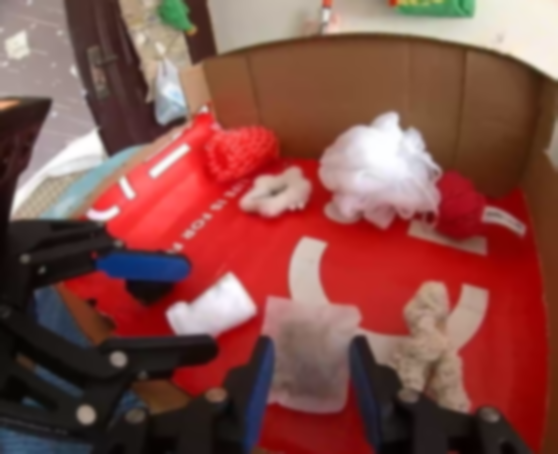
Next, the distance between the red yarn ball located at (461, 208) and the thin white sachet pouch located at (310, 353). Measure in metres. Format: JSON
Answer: {"result_m": 0.142}
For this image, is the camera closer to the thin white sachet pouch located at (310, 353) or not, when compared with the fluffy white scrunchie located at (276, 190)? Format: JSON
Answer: {"result": true}
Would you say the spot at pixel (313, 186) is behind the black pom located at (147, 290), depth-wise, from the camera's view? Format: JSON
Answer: {"result": true}
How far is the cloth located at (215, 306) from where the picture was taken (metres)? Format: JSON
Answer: {"result_m": 0.149}
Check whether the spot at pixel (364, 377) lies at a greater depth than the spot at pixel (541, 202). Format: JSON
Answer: {"result": false}
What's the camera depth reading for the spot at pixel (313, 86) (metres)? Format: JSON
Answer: {"result_m": 0.246}
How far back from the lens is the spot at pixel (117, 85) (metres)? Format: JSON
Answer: {"result_m": 0.962}
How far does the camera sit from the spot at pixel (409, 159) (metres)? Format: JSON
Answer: {"result_m": 0.177}
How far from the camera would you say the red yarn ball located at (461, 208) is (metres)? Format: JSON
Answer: {"result_m": 0.164}
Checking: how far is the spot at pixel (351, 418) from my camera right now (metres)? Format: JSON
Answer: {"result_m": 0.102}
